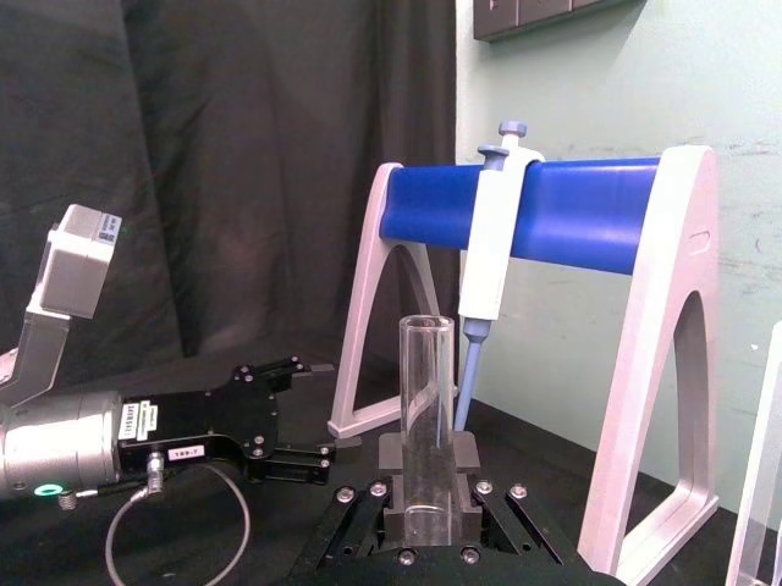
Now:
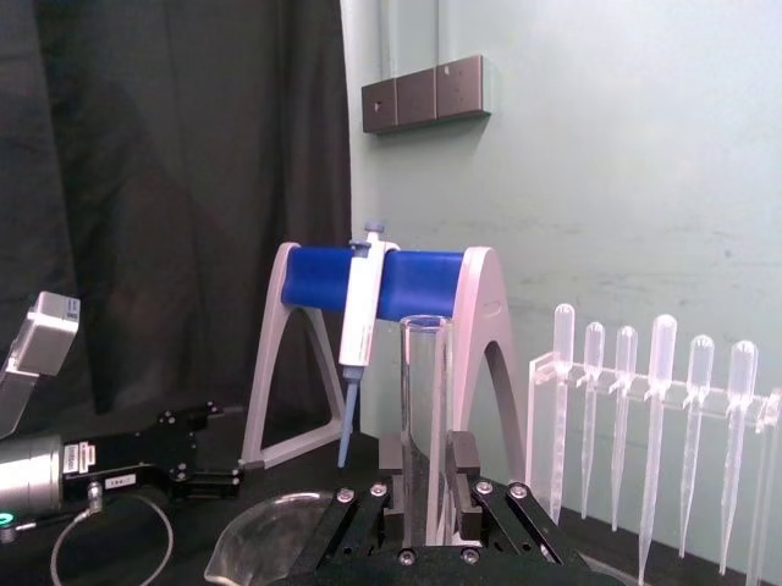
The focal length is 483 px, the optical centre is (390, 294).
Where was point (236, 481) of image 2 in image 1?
[325, 463]
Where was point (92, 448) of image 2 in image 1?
[154, 409]
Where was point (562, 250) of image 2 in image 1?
[742, 177]
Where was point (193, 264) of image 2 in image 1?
[280, 198]
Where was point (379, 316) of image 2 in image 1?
[514, 254]
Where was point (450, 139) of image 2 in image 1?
[587, 38]
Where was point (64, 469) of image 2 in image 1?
[119, 434]
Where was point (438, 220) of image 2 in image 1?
[564, 144]
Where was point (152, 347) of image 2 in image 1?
[238, 288]
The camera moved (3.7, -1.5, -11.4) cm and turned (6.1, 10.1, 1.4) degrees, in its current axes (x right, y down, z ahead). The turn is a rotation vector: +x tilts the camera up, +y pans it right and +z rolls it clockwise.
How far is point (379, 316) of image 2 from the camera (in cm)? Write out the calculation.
Match in image 1: (514, 254)
Lens distortion: small
With the camera's turn undone = (514, 254) rotated by (-6.1, -10.1, -1.4) degrees = (426, 304)
Shift in x = 426 - 379 = 47 px
Pixels from centre = 426 - 390 = 36 px
Depth = (focal length * move right - pixels from centre * move ahead) / shift = (483 * 3.7 - 36 * (-11.4)) / 47 = (1787.1 - (-410.4)) / 47 = 2197.5 / 47 = 46.8 cm
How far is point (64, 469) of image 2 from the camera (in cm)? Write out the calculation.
Match in image 1: (119, 434)
Lens distortion: small
With the camera's turn undone = (119, 434) rotated by (-6.1, -10.1, -1.4) degrees = (-17, 524)
Shift in x = -17 - 64 = -81 px
Pixels from centre = -17 - 390 = -407 px
Depth = (focal length * move right - pixels from centre * move ahead) / shift = (483 * 3.7 - (-407) * (-11.4)) / (-81) = (1787.1 - 4639.8) / (-81) = -2852.7 / (-81) = 35.2 cm
